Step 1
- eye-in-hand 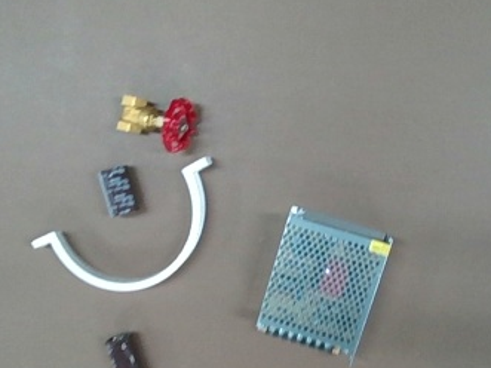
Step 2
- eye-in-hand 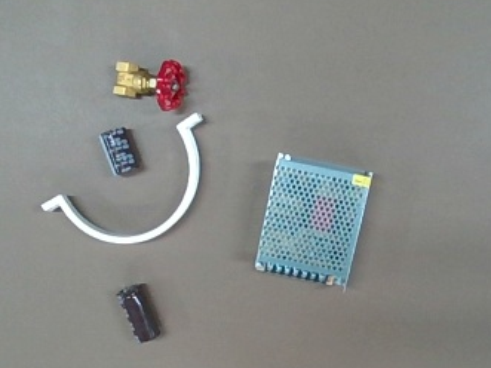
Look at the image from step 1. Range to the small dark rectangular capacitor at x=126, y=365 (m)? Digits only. 0.577
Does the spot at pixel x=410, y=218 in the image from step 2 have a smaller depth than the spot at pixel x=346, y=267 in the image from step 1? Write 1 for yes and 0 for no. 0
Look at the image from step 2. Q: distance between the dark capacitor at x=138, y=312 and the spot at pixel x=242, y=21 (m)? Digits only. 0.333
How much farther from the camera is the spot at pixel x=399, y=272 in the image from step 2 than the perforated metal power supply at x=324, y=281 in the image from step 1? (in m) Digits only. 0.095
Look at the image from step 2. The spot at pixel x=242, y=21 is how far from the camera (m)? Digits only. 0.630
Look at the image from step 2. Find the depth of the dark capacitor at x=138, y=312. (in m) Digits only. 0.628
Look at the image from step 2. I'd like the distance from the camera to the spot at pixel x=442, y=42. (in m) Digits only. 0.619
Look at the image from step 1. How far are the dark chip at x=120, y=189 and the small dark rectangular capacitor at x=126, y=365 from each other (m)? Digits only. 0.182
